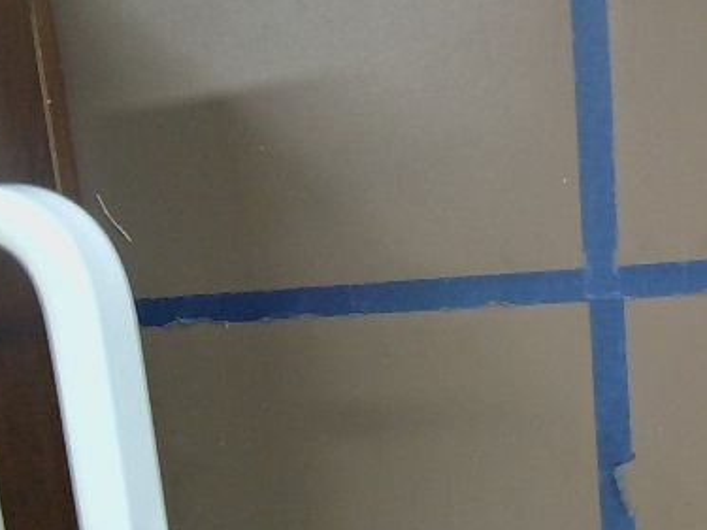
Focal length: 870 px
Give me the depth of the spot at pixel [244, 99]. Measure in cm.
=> The camera is 27.3 centimetres from the spot at pixel [244, 99].
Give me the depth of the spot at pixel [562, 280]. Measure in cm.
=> The camera is 25.8 centimetres from the spot at pixel [562, 280].
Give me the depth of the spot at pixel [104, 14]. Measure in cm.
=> The camera is 28.0 centimetres from the spot at pixel [104, 14].
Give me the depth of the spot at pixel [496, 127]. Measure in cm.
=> The camera is 25.9 centimetres from the spot at pixel [496, 127].
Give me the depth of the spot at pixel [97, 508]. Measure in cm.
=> The camera is 11.9 centimetres from the spot at pixel [97, 508].
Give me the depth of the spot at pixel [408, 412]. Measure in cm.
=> The camera is 27.0 centimetres from the spot at pixel [408, 412].
